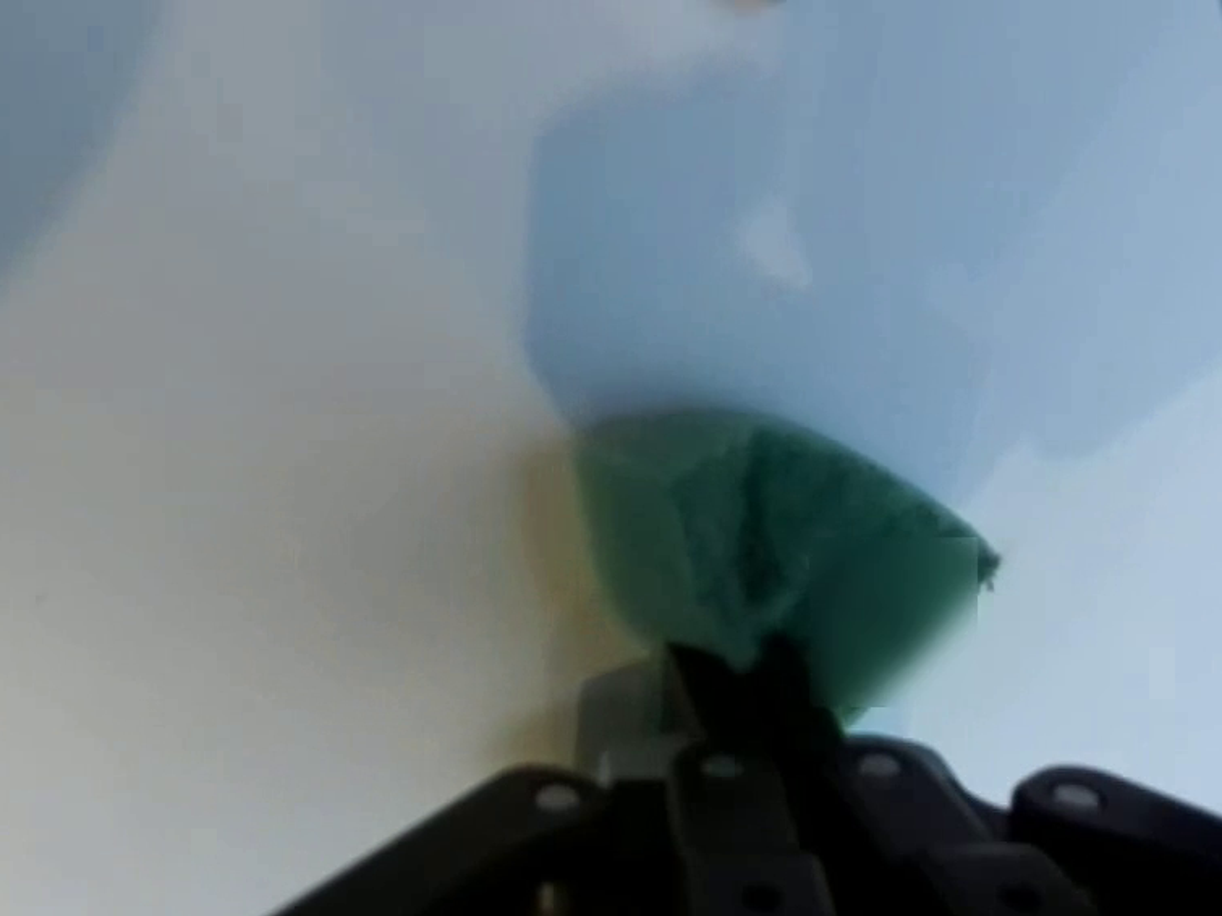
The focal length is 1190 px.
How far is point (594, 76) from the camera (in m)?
0.154
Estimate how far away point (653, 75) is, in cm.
15.6
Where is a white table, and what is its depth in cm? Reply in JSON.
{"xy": [146, 649], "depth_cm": 16.4}
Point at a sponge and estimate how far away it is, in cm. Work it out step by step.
Location: (860, 536)
Endpoints: (576, 474), (951, 626)
Size in pixels = √((951 - 576)² + (626 - 474)²) = 405 px
Physical size ≈ 5.6 cm
Depth = focal length · physical size / size in pixels = 1190 · 5.6 / 405 = 16.5 cm
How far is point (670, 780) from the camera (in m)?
0.126
